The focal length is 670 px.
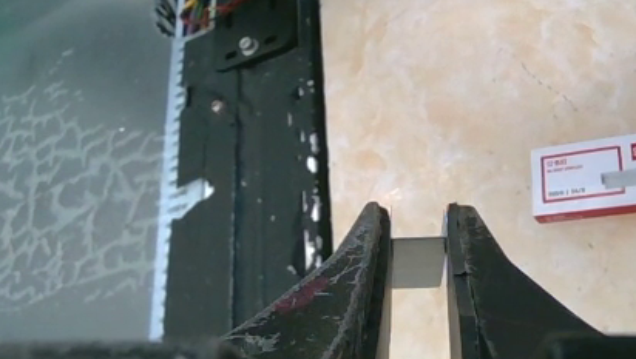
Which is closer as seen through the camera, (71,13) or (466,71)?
(466,71)

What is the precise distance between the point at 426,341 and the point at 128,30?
1.295 feet

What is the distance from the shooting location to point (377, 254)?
11.2 centimetres

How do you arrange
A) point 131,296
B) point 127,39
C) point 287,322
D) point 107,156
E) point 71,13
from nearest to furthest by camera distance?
point 287,322
point 131,296
point 107,156
point 127,39
point 71,13

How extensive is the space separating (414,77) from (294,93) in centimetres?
9.3

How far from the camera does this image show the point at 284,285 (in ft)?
1.386

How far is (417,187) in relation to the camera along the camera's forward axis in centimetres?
39.7

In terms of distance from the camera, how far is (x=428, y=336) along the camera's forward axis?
0.361m

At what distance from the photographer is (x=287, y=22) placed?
1.628 feet

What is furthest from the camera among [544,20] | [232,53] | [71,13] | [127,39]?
[71,13]

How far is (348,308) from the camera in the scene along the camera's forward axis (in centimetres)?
8.9

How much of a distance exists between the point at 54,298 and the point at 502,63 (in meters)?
0.357

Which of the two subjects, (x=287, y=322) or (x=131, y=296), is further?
(x=131, y=296)

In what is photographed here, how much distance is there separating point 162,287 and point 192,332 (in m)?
0.044

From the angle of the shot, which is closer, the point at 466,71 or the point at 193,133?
the point at 466,71

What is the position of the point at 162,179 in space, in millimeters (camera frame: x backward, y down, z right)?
(-510, -1, -108)

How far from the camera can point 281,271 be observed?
427mm

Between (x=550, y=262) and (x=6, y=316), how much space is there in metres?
0.404

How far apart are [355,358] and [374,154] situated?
352 mm

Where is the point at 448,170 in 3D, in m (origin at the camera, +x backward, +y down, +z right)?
(-0.390, -0.005, 0.077)

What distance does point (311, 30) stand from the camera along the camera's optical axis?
492 mm

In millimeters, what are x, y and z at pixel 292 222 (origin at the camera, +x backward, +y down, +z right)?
(-436, 27, -14)

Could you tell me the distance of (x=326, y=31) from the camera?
1.597 feet
